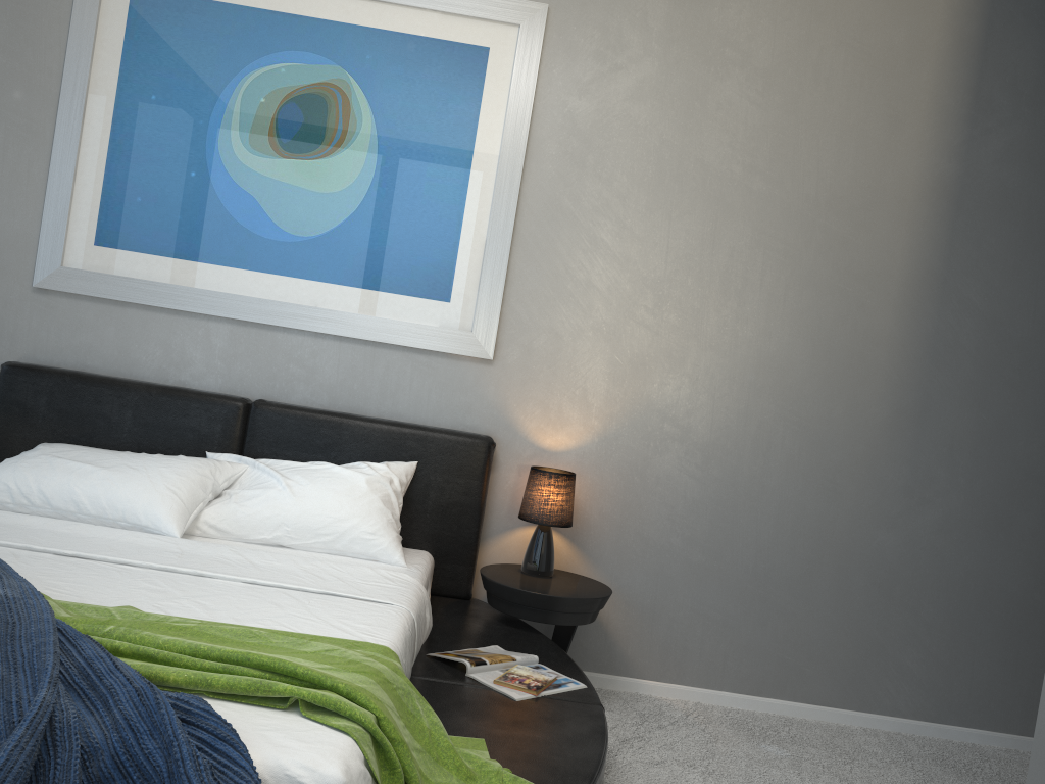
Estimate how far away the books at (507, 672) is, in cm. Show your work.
Endpoints: (428, 654), (586, 687)
Real span ≈ 48.1 cm
Span in pixels = √((586 - 428)² + (687 - 654)²) = 161 px
Focal length ≈ 900 px
Depth = focal length · real span / span in pixels = 900 · 48.1 / 161 = 268.9 cm
